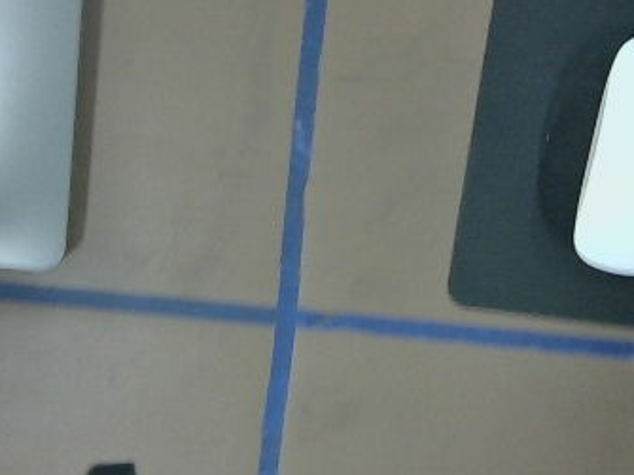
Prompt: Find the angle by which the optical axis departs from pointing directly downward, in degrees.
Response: ~15°.

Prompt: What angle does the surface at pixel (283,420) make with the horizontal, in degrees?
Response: ~0°.

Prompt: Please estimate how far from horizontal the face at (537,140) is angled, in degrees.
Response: ~1°.

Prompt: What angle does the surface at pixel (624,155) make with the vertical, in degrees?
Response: ~87°.

